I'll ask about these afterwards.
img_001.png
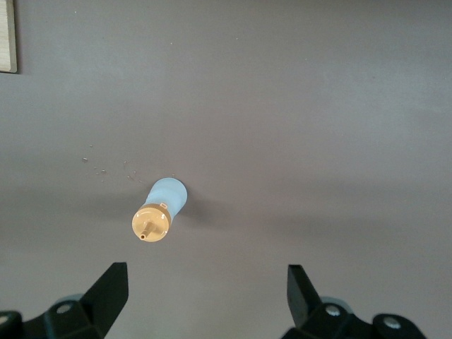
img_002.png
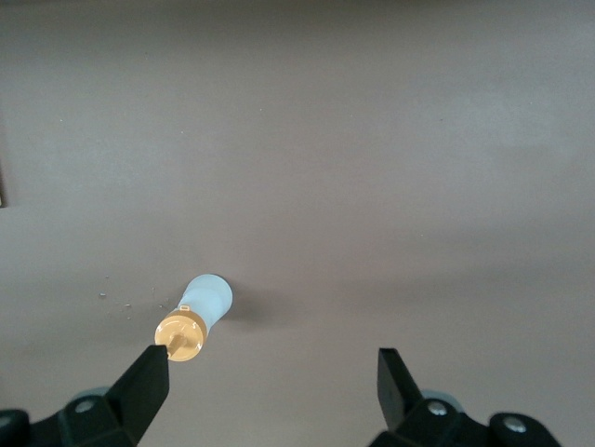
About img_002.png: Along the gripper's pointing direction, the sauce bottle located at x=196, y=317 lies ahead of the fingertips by 0.230 meters.
